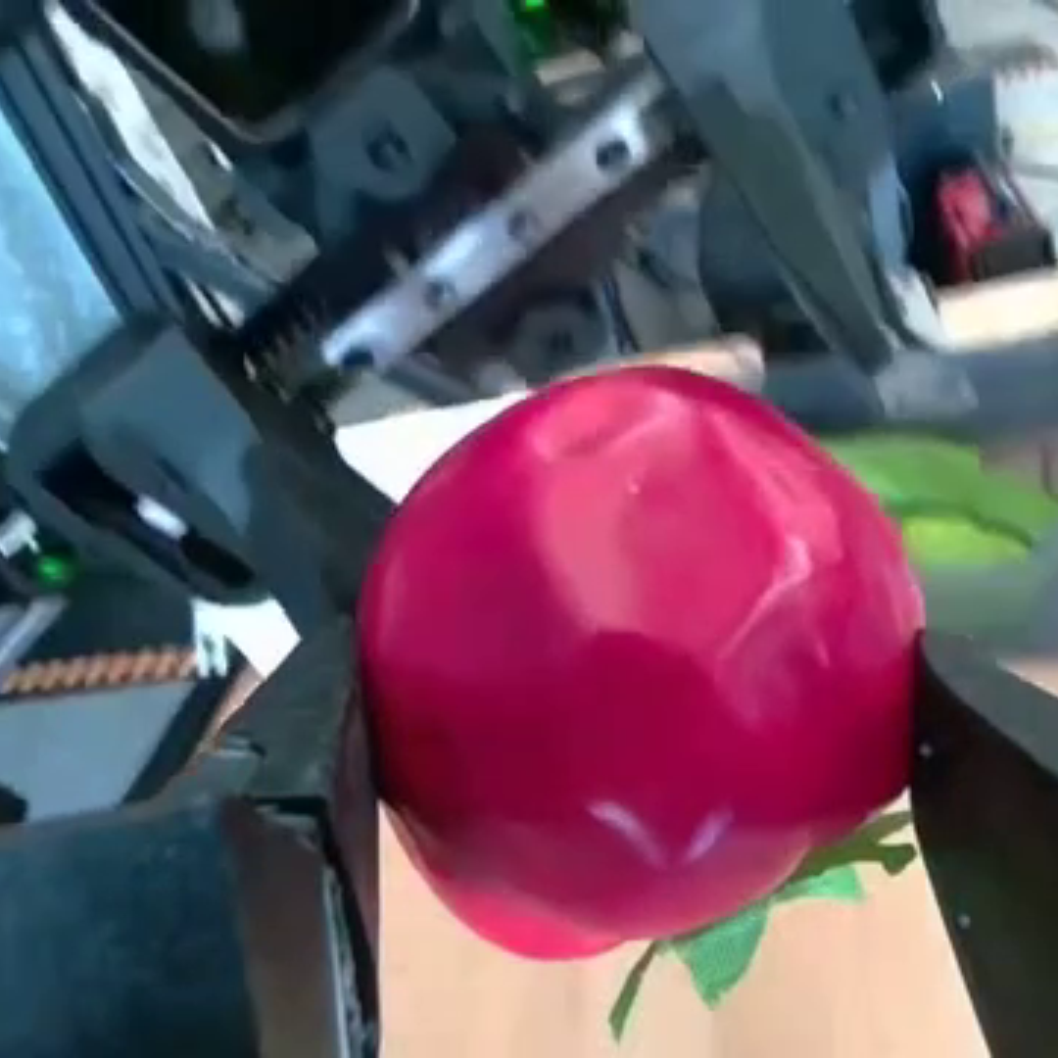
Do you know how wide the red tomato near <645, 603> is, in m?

0.059 m

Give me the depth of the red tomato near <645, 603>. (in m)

0.086 m

